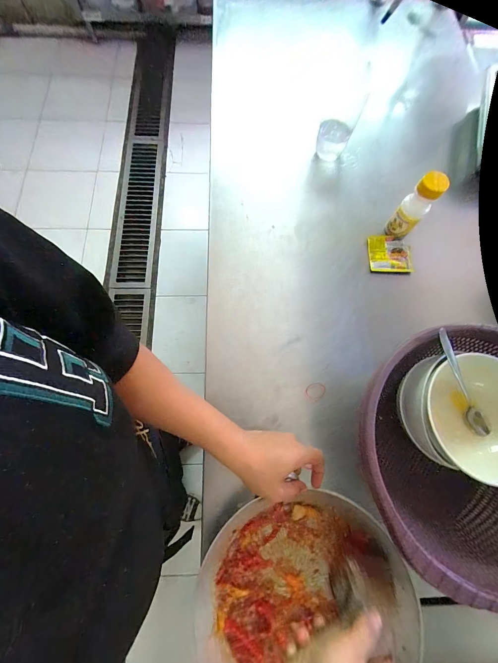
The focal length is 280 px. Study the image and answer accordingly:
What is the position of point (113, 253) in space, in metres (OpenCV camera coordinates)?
(-0.677, -0.389, 1.388)

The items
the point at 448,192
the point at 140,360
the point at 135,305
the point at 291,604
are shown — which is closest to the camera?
the point at 140,360

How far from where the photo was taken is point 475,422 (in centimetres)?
39.8

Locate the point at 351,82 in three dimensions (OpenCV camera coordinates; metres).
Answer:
(0.414, -1.000, 1.114)

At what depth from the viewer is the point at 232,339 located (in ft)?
1.654

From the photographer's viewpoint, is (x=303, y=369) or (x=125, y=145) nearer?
(x=303, y=369)

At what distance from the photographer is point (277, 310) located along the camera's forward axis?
1.719 ft

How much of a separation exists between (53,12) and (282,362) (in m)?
2.348

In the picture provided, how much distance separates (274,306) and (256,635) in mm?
483

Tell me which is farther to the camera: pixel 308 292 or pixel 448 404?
pixel 308 292

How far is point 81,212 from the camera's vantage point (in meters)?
1.511

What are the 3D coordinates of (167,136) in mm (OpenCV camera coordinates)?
(-446, -1074, 1525)

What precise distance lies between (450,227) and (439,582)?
781 millimetres

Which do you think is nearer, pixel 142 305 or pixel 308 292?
pixel 308 292

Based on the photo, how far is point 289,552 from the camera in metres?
0.410

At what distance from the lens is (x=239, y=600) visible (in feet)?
1.256

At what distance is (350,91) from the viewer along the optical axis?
116.8 centimetres

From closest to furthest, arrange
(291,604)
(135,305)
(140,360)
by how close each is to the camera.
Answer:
(140,360), (291,604), (135,305)

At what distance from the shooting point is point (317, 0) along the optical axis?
758mm

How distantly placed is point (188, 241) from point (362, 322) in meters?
1.231

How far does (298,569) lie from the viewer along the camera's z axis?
1.325 feet

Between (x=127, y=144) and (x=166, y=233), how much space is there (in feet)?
1.742

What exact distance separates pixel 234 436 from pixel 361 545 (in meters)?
0.269
